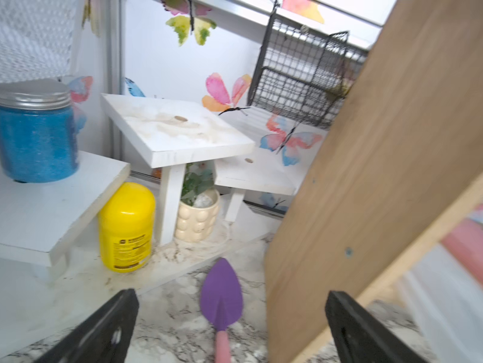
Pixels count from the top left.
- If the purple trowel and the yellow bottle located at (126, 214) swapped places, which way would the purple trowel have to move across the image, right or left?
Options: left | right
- left
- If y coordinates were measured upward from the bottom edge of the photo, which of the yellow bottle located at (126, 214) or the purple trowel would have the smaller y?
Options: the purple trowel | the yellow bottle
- the purple trowel
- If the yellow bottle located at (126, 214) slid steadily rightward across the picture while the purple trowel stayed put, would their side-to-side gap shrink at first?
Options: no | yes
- yes
